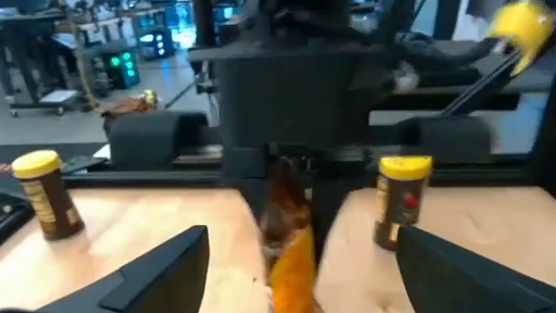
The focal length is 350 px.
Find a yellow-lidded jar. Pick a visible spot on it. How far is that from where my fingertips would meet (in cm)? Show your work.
Where the fingertips would meet: at (302, 246), depth ≈ 11.0 cm
Yellow-lidded jar: at (36, 165), depth ≈ 40.3 cm
Ahead = object depth - fingertip depth = 40.3 - 11.0 = 29.3 cm
Right of the fingertips ≈ -28.0 cm
Down from the fingertips ≈ -4.1 cm
Total distance = √(ahead² + right² + down²) = √(29.3² + (-28.0)² + (-4.1)²) = 40.7 cm
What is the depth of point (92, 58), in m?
4.488
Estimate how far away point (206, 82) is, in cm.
88.6
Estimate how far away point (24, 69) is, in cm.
379.7
